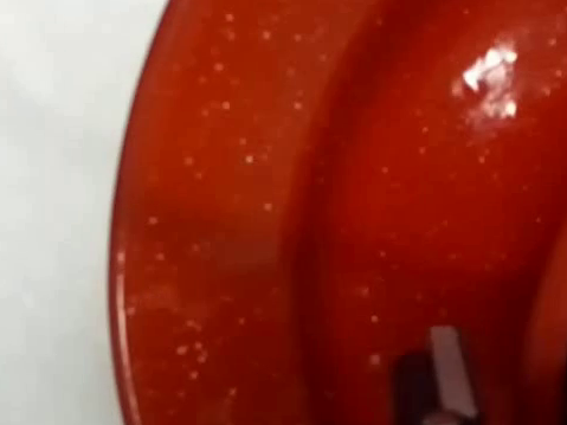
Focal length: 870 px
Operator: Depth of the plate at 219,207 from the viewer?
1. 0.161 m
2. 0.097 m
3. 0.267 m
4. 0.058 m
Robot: 1.
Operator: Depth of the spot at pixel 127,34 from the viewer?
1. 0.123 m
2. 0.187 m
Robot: 2.
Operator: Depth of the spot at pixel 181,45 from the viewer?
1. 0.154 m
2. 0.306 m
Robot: 1.
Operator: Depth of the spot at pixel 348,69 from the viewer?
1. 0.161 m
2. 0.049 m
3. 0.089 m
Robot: 1.
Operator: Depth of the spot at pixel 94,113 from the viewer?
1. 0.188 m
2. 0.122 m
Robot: 1.
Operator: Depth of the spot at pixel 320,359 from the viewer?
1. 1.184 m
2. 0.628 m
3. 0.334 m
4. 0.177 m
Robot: 4.
